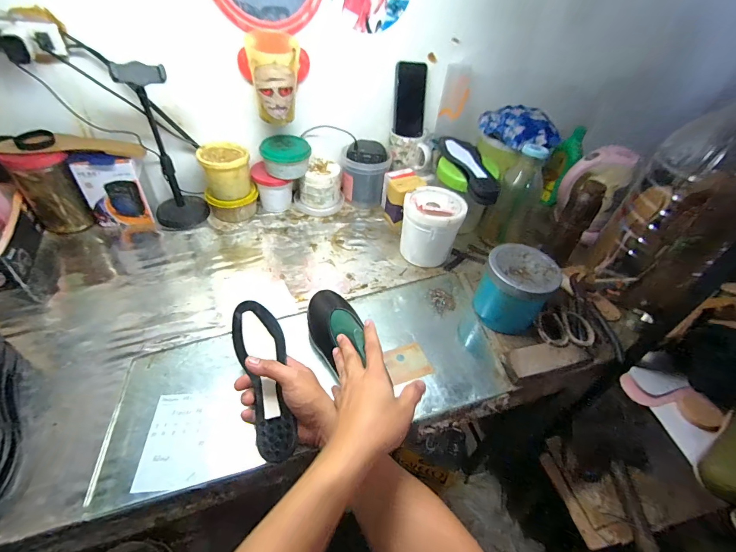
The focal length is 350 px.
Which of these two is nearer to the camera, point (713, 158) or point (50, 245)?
point (713, 158)

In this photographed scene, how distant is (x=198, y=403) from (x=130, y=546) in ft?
1.70

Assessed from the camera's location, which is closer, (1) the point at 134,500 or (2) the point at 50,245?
(1) the point at 134,500

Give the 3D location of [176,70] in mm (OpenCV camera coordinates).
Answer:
(-525, -563, 947)

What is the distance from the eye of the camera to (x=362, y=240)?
817 mm

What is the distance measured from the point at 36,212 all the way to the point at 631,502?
4.383 ft

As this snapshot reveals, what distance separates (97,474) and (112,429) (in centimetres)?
5.6

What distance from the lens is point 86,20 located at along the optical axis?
0.79m

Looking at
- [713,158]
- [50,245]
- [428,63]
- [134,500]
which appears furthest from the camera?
[428,63]

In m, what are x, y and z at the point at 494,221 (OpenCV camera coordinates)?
(0.298, -0.130, 0.815)

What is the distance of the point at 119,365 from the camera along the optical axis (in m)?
0.54

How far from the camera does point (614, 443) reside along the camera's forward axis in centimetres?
74.9

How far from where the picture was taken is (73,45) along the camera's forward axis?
59.7 centimetres

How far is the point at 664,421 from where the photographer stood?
557 mm

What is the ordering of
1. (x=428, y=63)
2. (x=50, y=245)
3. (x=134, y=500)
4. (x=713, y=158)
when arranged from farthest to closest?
1. (x=428, y=63)
2. (x=50, y=245)
3. (x=713, y=158)
4. (x=134, y=500)

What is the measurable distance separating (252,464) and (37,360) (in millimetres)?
400

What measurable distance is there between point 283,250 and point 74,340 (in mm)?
389

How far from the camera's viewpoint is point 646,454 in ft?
2.48

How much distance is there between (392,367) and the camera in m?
0.57

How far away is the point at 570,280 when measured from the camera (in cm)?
72.4

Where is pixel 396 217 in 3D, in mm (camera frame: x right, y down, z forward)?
(69, -142, 848)

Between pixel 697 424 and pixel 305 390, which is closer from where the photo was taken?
pixel 305 390

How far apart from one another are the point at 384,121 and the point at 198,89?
22.42 inches
